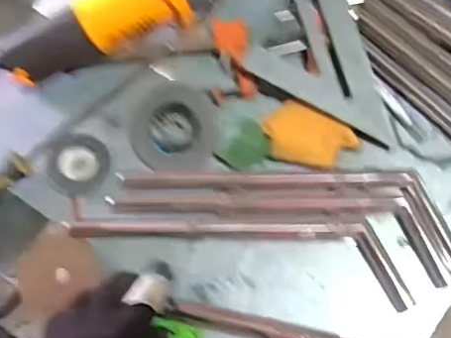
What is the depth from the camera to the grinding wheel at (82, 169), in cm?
59.6
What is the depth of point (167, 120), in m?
0.586
